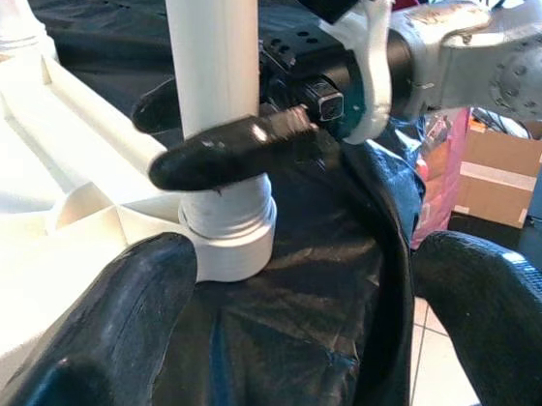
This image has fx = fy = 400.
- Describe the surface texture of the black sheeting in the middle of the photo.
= Shiny and wrinkled
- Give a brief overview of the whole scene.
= A white plastic tube stands upright in a round socket at the corner of a ribbed white plastic piece, with a dark robotic gripper finger across it. Glossy black sheeting covers the area beneath, and more dark gripper fingers reach in from the bottom of the view. In the background on the right are a cardboard box, something pink and a light tiled floor.
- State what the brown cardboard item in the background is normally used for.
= It is normally used for packing, storing or shipping things.
- how far away is the leg located at column 211, row 50 from the camera in this shot
Report lengths in cm. Leave out the unit.
= 15.2
- How much farther off is the spot at column 539, row 148 than the spot at column 213, row 33 (cm)? Leave out the unit.
= 85.2
- Which is at a greater distance from the camera, the spot at column 190, row 173 or the spot at column 419, row 60?
= spot at column 419, row 60
